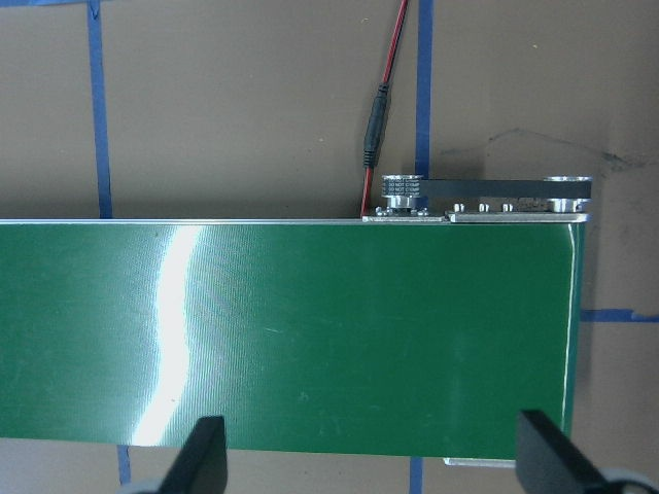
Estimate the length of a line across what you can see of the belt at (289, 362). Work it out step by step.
Physical size ≈ 14.6 cm
Edge pixels: (289, 451), (290, 224)
Size in pixels = √((290 − 289)² + (451 − 224)²) = 227 px
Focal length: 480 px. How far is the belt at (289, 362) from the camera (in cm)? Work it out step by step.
Depth = focal length × physical size / size in pixels = 480 × 14.6 / 227 = 30.9 cm
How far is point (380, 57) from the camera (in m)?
0.336
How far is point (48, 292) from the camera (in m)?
0.308
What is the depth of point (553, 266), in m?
0.279
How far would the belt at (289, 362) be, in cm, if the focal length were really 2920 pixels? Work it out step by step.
Depth = focal length × physical size / size in pixels = 2920 × 14.6 / 227 = 187.8 cm
